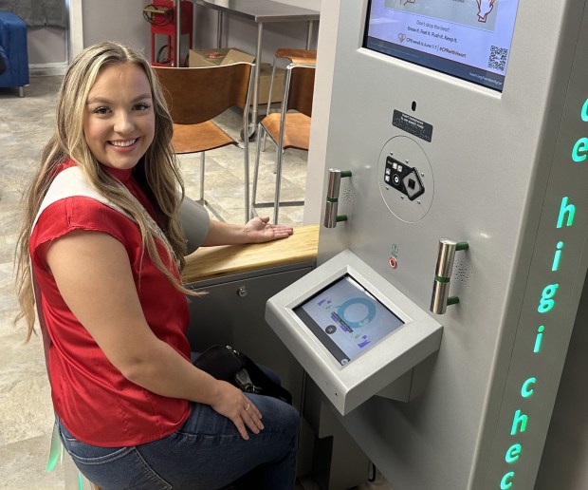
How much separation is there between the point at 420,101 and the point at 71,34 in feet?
19.8

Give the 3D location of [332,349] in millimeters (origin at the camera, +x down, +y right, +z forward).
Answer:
(188, 69, 1349)

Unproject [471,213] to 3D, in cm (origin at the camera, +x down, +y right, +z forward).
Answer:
(-5, 27, 113)

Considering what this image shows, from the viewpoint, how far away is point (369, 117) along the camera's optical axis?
4.36ft

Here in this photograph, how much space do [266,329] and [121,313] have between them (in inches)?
22.1

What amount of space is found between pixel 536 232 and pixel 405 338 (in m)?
0.32

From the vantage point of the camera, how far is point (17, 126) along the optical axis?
5102 mm

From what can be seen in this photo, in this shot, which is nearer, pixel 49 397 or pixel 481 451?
pixel 481 451

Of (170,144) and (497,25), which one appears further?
(170,144)

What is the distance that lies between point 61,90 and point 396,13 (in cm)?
59

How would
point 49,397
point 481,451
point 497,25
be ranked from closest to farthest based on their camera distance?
point 497,25 → point 481,451 → point 49,397

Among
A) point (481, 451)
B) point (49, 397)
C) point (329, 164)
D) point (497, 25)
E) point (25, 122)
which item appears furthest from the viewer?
point (25, 122)

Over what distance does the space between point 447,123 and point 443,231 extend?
0.57ft

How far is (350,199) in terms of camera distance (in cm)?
144

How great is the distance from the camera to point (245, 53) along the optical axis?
17.2ft

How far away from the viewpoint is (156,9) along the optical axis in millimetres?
6199

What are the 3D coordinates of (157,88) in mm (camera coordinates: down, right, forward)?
(-290, -253, 1398)

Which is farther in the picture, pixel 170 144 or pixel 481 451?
pixel 170 144

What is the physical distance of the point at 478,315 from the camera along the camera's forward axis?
1.15 meters

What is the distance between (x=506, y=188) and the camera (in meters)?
1.05

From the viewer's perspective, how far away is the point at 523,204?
3.35 feet

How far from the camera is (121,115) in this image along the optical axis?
50.7 inches

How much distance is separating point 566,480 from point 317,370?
51cm
